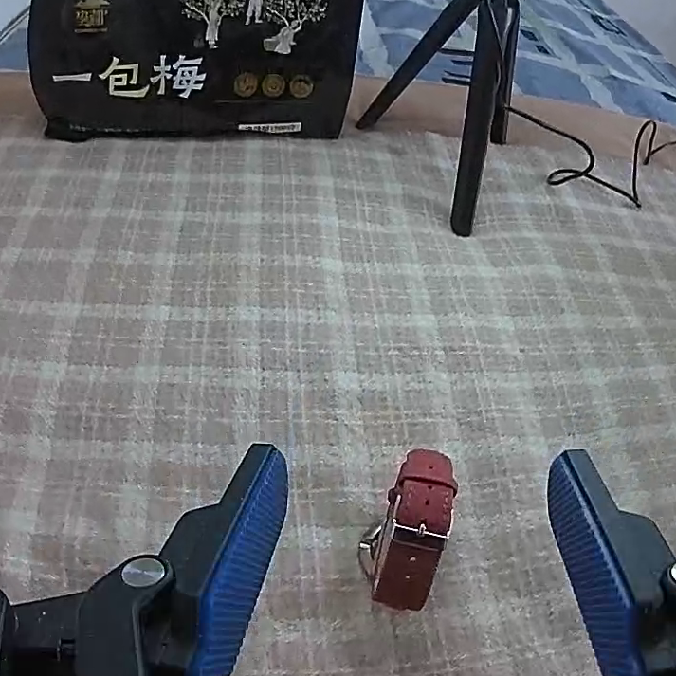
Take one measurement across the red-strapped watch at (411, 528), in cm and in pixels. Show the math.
Physical size ≈ 2.3 cm
Opposite edges: (383, 519), (447, 541)
Size in the image = sqrt((447 - 383)^2 + (541 - 519)^2) = 68 px
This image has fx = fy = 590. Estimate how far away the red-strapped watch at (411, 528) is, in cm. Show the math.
Depth = focal length * physical size / size in the image = 590 * 2.3 / 68 = 20.0 cm
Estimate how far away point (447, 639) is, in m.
0.21
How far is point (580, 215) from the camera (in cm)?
43.4
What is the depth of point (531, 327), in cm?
34.2
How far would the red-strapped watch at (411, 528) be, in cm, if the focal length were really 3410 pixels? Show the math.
Depth = focal length * physical size / size in the image = 3410 * 2.3 / 68 = 115.3 cm
